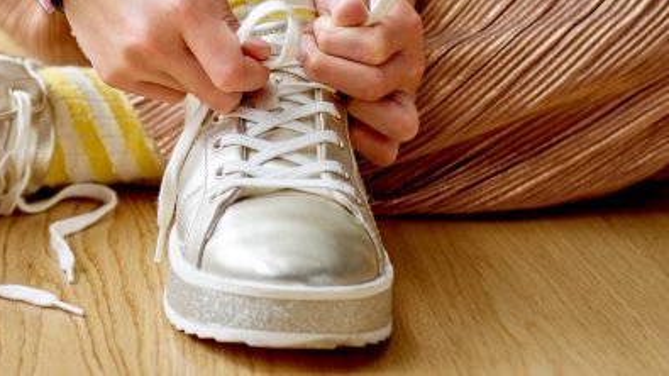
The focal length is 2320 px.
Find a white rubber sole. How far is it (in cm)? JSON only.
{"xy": [276, 309], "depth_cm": 85.1}
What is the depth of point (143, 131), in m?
1.039
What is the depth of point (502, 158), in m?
1.023
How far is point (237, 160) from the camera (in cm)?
90.8
